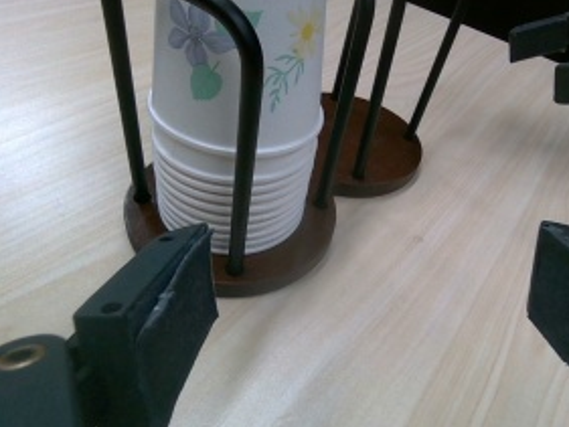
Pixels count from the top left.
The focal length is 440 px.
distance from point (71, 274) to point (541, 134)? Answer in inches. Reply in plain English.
Measured in 3D, the distance from point (71, 274) to point (541, 134) is 14.1 inches.
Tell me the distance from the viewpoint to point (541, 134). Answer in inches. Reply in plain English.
The z-distance from the camera to point (541, 134) is 13.9 inches.
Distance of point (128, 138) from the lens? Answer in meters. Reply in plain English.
Relative to the camera, point (128, 138) sits at a depth of 0.195 meters.
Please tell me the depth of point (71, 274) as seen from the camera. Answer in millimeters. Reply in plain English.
Point (71, 274) sits 206 millimeters from the camera.
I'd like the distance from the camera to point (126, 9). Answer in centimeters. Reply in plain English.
The z-distance from the camera to point (126, 9) is 42.2 centimeters.
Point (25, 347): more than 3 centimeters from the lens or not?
Yes.
